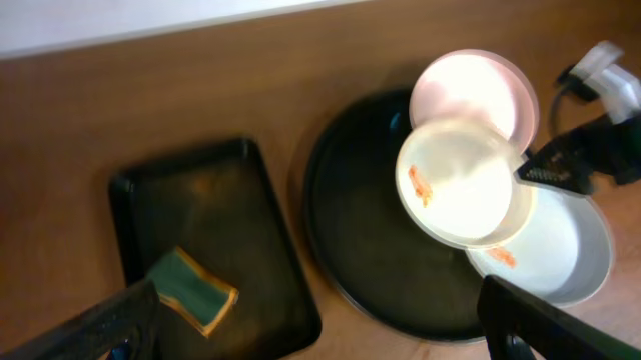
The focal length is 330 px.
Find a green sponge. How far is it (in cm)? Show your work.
Pixel: (194, 293)
Opposite edges: (157, 262), (223, 315)
Size in the image = sqrt((223 - 157)^2 + (315 - 262)^2) = 85 px
Actual size: about 9.8 cm
Distance = focal length * actual size / size in the image = 330 * 9.8 / 85 = 38.0 cm
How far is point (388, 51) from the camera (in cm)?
56.4
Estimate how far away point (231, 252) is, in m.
0.409
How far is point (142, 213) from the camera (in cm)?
41.4
